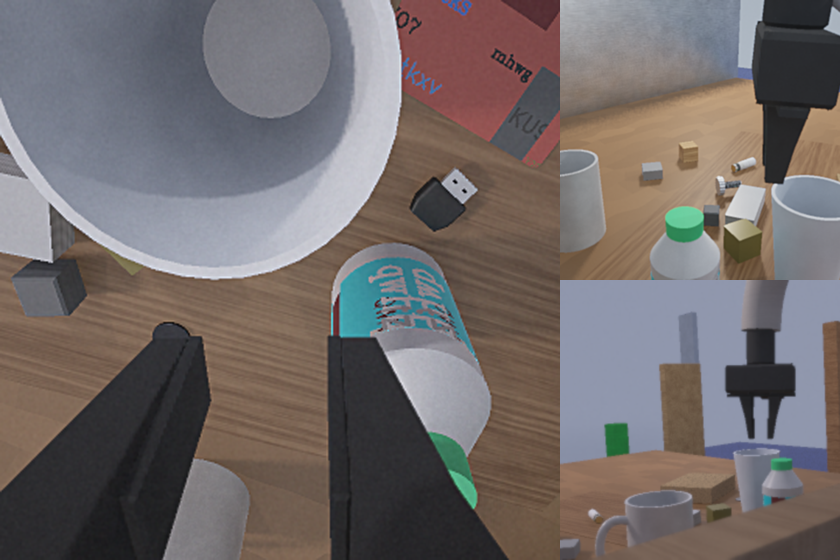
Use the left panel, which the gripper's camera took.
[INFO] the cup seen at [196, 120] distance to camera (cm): 16.7
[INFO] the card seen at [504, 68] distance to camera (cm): 17.9
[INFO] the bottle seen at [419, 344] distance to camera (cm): 15.4
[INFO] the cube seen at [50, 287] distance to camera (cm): 23.0
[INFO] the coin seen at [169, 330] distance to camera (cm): 26.0
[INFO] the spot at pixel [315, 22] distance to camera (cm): 17.7
